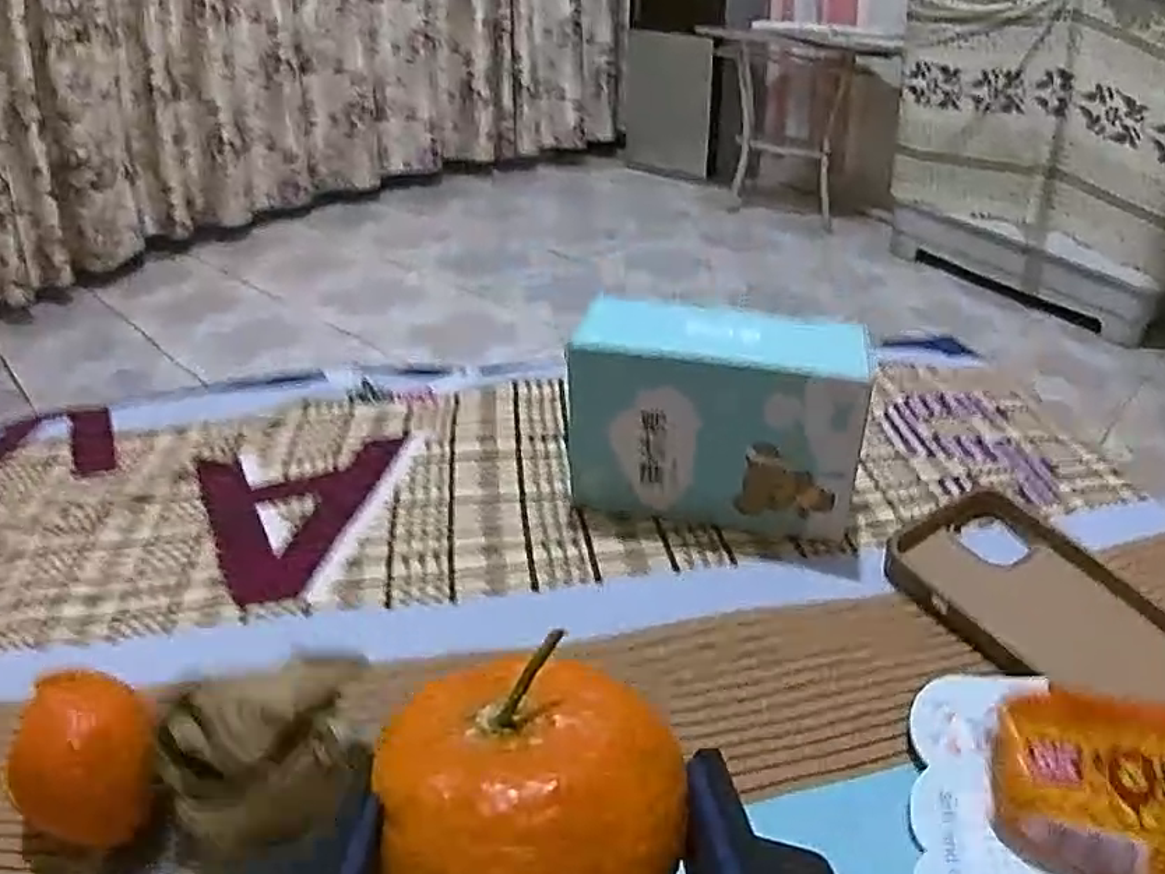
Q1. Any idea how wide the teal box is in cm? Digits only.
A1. 10.7

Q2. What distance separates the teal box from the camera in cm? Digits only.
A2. 29.9

